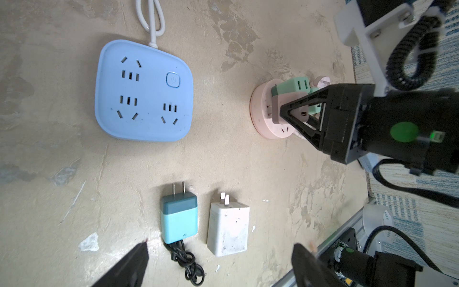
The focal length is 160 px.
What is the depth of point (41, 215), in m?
0.148
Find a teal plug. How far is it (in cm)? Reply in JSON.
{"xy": [179, 205], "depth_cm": 18.7}
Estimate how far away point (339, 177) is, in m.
0.442
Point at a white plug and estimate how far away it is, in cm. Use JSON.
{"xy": [228, 220], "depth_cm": 21.5}
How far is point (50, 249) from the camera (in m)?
0.152
